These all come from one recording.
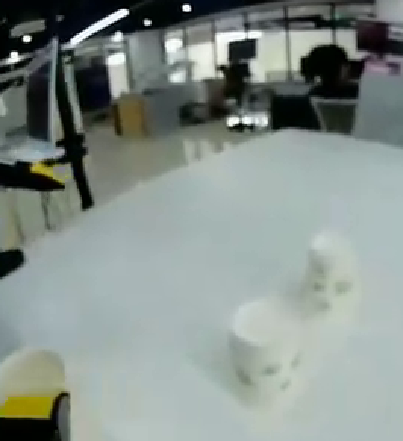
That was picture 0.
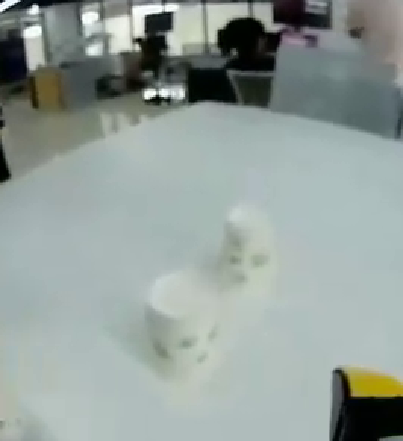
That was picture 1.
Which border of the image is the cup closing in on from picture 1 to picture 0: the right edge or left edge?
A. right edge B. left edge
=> A. right edge
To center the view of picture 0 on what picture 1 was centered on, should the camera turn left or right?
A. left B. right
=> B. right
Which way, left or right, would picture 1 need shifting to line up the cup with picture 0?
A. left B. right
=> B. right
